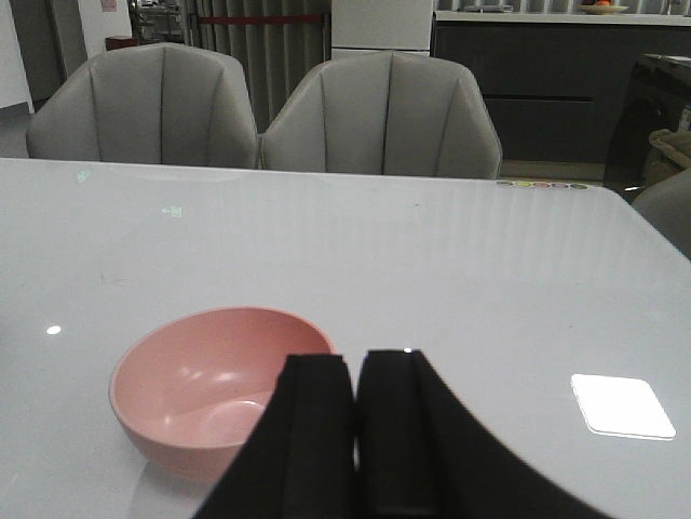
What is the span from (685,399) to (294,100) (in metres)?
0.90

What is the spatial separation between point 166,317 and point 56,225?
0.29 m

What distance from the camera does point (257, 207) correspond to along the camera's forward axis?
2.427 feet

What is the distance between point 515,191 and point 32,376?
2.182 ft

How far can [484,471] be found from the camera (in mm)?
72

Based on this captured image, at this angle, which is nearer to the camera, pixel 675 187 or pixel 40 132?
pixel 675 187

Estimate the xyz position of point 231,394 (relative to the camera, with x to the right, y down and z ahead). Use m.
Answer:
(-0.078, 0.103, 0.376)

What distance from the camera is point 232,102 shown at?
1.10m

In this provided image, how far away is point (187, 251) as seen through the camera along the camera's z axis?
23.94 inches

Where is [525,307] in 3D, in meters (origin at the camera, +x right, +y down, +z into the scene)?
(0.174, 0.058, 0.508)

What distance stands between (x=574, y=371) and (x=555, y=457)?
0.331 feet

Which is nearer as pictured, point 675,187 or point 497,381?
point 497,381

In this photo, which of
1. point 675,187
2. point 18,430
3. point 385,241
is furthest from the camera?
point 675,187

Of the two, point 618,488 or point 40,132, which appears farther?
point 40,132

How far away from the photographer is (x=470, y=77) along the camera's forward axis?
108.1 cm

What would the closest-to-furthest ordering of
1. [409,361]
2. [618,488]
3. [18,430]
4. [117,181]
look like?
[409,361] < [618,488] < [18,430] < [117,181]

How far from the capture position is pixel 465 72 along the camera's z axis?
108.7 centimetres

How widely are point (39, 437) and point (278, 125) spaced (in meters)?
0.82

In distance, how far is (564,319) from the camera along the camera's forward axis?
1.607ft

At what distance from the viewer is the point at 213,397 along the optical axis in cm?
37.2

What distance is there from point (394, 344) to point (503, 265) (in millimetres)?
203

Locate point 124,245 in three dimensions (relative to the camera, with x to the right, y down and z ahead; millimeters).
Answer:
(-252, -1, 618)

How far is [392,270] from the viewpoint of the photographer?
57.0 centimetres
